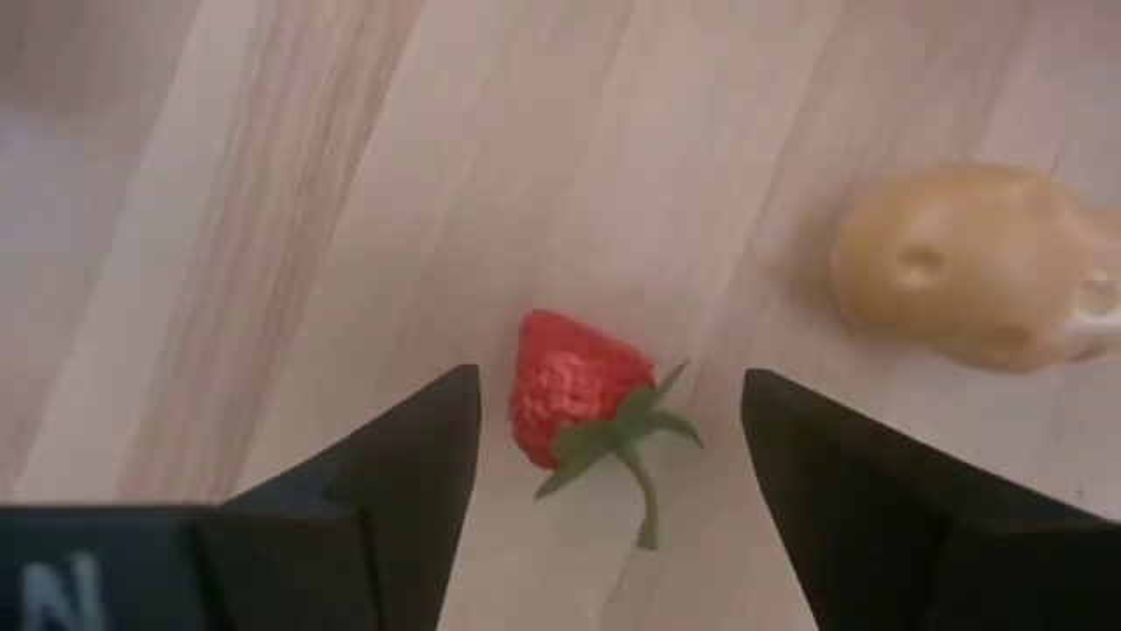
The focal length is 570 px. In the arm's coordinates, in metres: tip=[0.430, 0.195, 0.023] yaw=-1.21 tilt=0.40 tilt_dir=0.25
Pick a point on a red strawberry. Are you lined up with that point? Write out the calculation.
Red strawberry: at (564, 389)
Going straight down, the gripper lands at: (609, 406)
Error right in the image ≈ -0.008 m
Error up in the image ≈ 0.003 m
Image right, in the arm's axes = (cos(yaw), sin(yaw)) = (cos(-1.21), sin(-1.21)) = (0.353, -0.936)
Image up, in the arm's axes = (-sin(yaw), cos(yaw)) = (0.936, 0.353)
Move = error right × image right + error up × image up = -0.008 × (0.353, -0.936) + 0.003 × (0.936, 0.353) = (0.000, 0.009) m
Goal = tip + move = (0.430, 0.195) + (0.000, 0.009) = (0.430, 0.204) m
Distance to move = √(0.000² + 0.009²) = 0.009 m
Lined up (within 0.02 m)? 0.009 < 0.02, so yes
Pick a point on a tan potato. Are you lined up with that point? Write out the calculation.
Tan potato: at (972, 263)
Going straight down, the gripper lands at: (609, 406)
Error right in the image ≈ 0.071 m
Error up in the image ≈ 0.029 m
Image right, in the arm's axes = (cos(yaw), sin(yaw)) = (cos(-1.21), sin(-1.21)) = (0.353, -0.936)
Image up, in the arm's axes = (-sin(yaw), cos(yaw)) = (0.936, 0.353)
Move = error right × image right + error up × image up = 0.071 × (0.353, -0.936) + 0.029 × (0.936, 0.353) = (0.052, -0.056) m
Goal = tip + move = (0.430, 0.195) + (0.052, -0.056) = (0.482, 0.139) m
Distance to move = √(0.052² + (-0.056)²) = 0.076 m
Lined up (within 0.02 m)? 0.076 ≥ 0.02, so no
